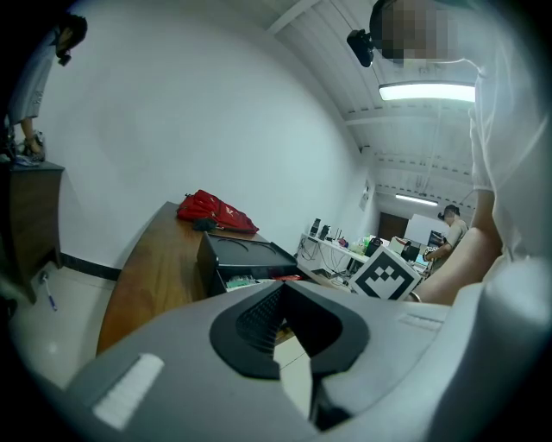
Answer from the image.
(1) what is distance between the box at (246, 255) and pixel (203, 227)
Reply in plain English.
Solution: As the crow flies, the box at (246, 255) to pixel (203, 227) is 0.35 meters.
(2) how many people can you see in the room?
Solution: three
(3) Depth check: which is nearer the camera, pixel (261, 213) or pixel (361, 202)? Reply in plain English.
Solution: Between pixel (361, 202) and pixel (261, 213), the nearer to the camera turns out to be pixel (261, 213).
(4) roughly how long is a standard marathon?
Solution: about 42.2 kilometres
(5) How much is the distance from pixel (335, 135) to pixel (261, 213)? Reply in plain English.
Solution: In the real scene, pixel (335, 135) and pixel (261, 213) are separated by 1.64 meters, point to point.
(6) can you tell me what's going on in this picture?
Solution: it's a fisheye view from a gripper in a white-walled room, with a wooden table holding a bag and an open black case, and a few people around.
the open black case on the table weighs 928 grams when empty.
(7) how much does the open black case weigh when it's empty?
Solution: the open black case weighs 928 grams when empty.
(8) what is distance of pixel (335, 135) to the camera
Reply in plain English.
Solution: Relative to the camera, pixel (335, 135) sits at a depth of 1.67 meters.
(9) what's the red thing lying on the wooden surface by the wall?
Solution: a red bag
